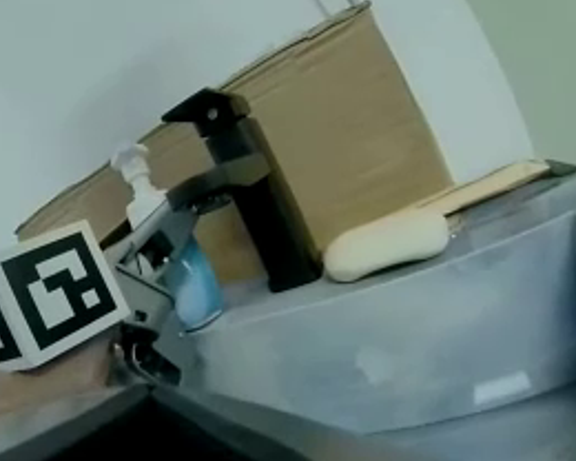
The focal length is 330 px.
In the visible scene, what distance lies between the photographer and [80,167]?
16.60 inches

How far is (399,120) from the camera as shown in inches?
12.33

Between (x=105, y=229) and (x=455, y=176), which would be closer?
(x=455, y=176)

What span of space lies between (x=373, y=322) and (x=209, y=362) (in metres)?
0.139

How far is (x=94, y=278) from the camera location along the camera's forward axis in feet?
0.523

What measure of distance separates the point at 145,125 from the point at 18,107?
27.2 centimetres

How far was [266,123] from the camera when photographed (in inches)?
13.09

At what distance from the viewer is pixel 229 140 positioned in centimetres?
26.8

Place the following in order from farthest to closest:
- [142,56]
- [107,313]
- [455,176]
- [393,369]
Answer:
[142,56] > [455,176] > [393,369] > [107,313]

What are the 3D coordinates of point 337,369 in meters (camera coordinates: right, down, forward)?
(0.042, 0.104, 0.258)

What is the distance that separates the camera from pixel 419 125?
1.026 feet

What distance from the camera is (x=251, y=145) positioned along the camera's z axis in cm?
27.1

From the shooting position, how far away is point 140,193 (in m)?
0.266

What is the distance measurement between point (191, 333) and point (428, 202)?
23.4cm

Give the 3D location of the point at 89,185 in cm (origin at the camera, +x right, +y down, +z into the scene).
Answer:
(-26.4, -6.5, 39.8)

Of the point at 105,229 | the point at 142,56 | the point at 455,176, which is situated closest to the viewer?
the point at 455,176

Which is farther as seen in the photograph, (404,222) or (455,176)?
(455,176)

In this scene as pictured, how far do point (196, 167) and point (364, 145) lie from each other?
0.577ft

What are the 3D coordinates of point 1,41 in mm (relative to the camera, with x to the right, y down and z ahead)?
(-468, -349, 391)

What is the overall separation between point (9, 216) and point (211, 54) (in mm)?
483

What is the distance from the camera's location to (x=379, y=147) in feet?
1.056

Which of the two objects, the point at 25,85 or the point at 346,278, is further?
the point at 25,85

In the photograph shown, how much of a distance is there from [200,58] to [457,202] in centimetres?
30.4
